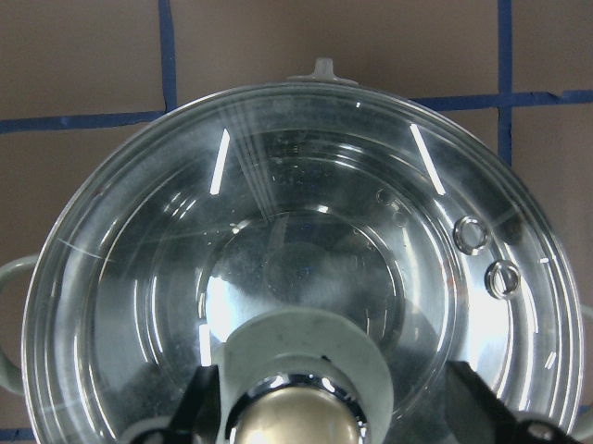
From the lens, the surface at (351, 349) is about 14.9 centimetres away.
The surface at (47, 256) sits 17.8 centimetres from the camera.
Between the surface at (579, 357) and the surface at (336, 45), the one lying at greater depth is the surface at (336, 45).
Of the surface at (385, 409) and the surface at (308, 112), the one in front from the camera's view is the surface at (385, 409).
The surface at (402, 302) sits 26.7 centimetres from the camera.
